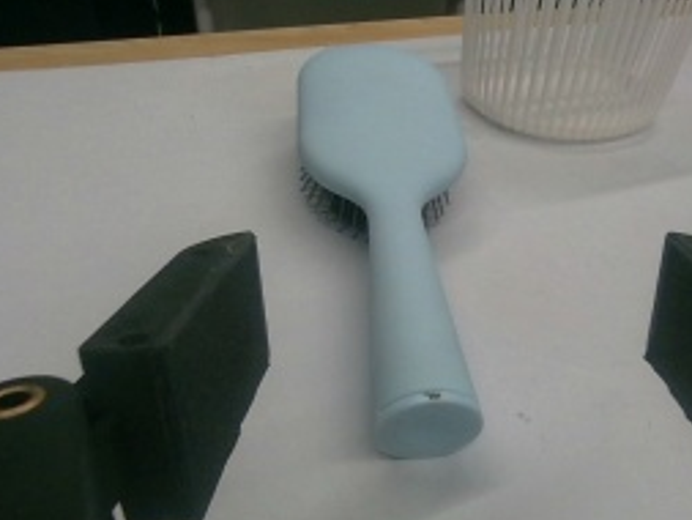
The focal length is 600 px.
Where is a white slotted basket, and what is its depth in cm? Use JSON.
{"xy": [573, 45], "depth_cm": 29.9}
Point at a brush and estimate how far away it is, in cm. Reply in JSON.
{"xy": [384, 146], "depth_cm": 24.3}
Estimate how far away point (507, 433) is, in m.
0.188
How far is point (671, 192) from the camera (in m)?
0.311
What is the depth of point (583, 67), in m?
0.307
